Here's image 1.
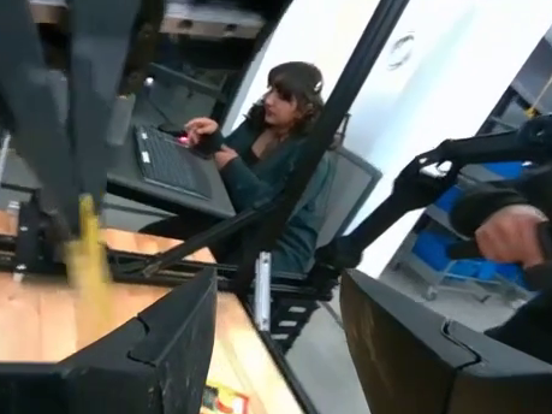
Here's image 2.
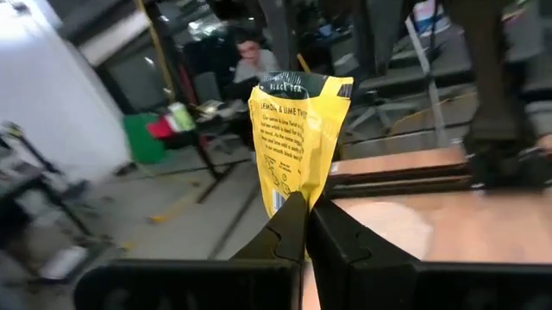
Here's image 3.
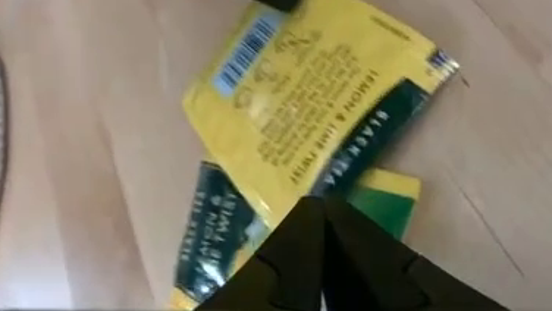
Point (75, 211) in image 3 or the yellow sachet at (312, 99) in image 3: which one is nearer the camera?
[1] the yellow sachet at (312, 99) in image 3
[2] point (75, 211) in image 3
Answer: [1] the yellow sachet at (312, 99) in image 3
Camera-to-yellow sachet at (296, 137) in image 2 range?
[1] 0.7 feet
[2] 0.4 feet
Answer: [2] 0.4 feet
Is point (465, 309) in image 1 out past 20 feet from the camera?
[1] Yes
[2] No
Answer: [2] No
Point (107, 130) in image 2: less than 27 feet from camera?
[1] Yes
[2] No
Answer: [1] Yes
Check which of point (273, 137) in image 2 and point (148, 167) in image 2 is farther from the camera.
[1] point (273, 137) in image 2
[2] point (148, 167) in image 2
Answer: [2] point (148, 167) in image 2
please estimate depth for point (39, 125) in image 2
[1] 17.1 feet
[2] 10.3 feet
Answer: [2] 10.3 feet
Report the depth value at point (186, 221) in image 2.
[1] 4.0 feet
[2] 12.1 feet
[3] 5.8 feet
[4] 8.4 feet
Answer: [4] 8.4 feet
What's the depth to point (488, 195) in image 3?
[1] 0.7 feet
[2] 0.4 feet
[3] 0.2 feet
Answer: [2] 0.4 feet
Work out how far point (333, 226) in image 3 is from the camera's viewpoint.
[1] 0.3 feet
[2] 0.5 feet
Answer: [1] 0.3 feet
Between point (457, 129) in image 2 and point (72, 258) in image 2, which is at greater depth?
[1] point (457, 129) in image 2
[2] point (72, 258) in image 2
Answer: [2] point (72, 258) in image 2
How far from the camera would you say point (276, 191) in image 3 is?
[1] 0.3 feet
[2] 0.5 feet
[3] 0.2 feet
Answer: [2] 0.5 feet
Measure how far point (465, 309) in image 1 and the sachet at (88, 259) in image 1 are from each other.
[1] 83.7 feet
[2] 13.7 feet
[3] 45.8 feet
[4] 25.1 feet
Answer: [2] 13.7 feet
